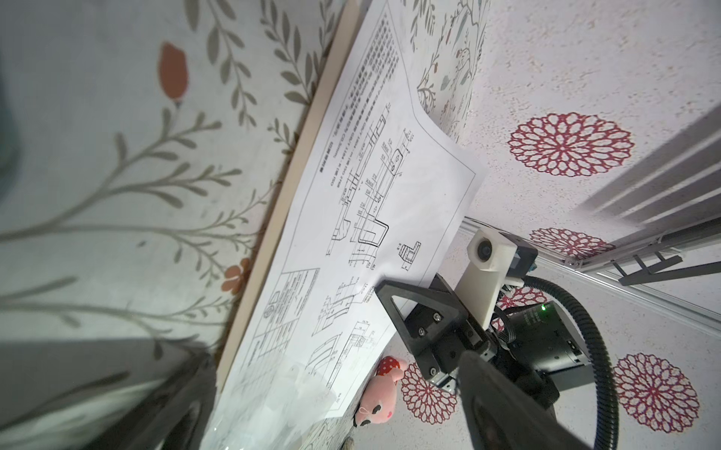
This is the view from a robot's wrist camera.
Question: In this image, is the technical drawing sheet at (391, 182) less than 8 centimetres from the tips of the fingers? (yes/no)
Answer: no

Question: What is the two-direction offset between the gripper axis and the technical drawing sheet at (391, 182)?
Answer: right: 4.2 centimetres, up: 2.7 centimetres

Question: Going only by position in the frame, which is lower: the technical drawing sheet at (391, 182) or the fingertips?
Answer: the fingertips

